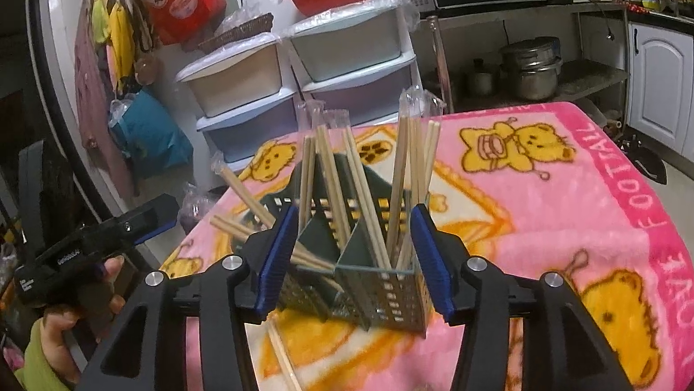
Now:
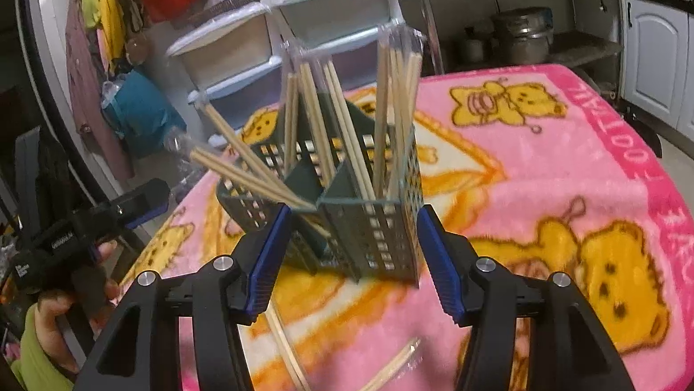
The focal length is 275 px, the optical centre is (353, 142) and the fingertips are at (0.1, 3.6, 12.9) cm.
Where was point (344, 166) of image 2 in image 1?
[360, 230]
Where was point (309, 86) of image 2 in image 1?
[326, 147]
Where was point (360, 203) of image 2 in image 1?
[376, 271]
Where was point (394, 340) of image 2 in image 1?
[401, 386]
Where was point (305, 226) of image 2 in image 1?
[319, 280]
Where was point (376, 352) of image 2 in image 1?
out of view
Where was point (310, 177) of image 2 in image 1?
[324, 231]
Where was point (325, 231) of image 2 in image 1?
[337, 284]
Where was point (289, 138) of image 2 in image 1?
[304, 196]
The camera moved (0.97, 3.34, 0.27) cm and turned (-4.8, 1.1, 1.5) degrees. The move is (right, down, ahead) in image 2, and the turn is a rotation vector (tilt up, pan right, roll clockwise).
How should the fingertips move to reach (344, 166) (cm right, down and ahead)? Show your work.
Match in image 1: (360, 230)
Lens distortion: too large to triangulate
Depth: about 23.0 cm
Right of the camera = (x - centre x) * depth / focal length = (344 - 353) * 23.0 / 275 = -0.8 cm
Down from the camera = (y - centre y) * depth / focal length = (166 - 142) * 23.0 / 275 = 2.0 cm
From the fingertips = (right, down, depth) - fingertips = (-0.8, 2.0, 23.0) - (0.1, 3.6, 12.9) = (-0.9, -1.6, 10.1) cm
Between the fingers? no
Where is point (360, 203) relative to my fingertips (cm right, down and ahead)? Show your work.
Match in image 1: (376, 271)
Lens distortion: too large to triangulate
Depth: about 17.8 cm
Right of the camera = (x - centre x) * depth / focal length = (360 - 353) * 17.8 / 275 = 0.5 cm
Down from the camera = (y - centre y) * depth / focal length = (203 - 142) * 17.8 / 275 = 3.9 cm
From the fingertips = (right, down, depth) - fingertips = (0.5, 3.9, 17.8) - (0.1, 3.6, 12.9) = (0.4, 0.3, 4.9) cm
Between the fingers? no
